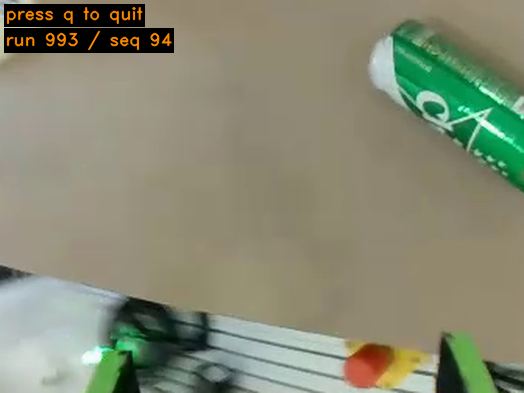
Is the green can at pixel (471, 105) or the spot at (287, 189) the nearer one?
green can at pixel (471, 105)
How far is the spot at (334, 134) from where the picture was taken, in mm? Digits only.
414
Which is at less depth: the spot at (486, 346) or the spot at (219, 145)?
spot at (486, 346)
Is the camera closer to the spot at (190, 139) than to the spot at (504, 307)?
No
